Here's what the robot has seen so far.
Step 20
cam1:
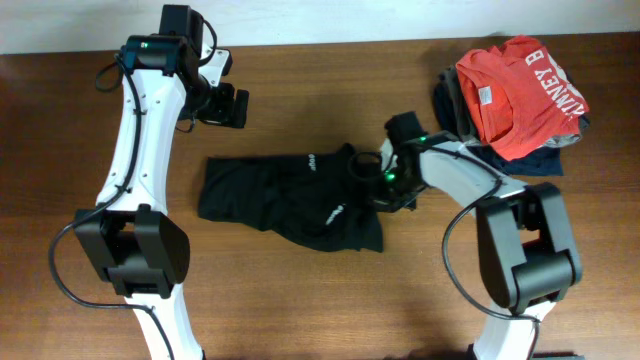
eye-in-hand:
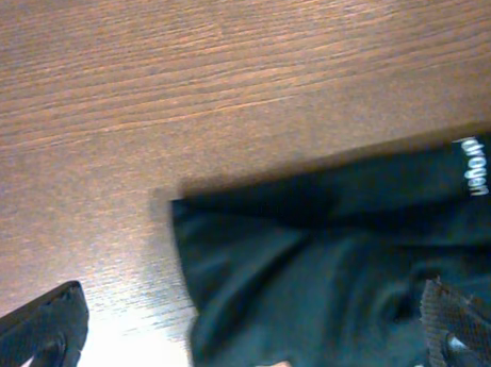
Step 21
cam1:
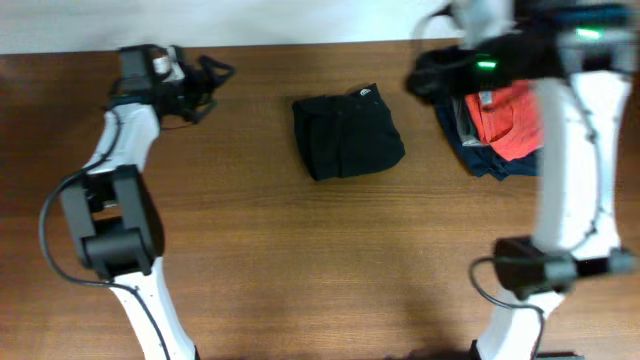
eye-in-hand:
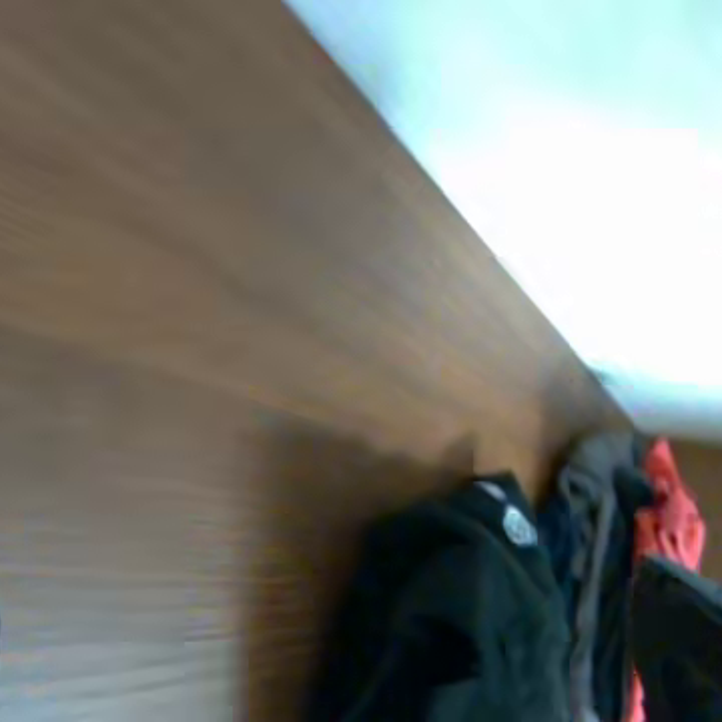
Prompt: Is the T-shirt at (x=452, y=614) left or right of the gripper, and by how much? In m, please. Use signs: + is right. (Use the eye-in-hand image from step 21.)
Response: +0.060

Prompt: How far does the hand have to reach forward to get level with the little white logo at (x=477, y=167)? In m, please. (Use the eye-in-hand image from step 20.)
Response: 0.169

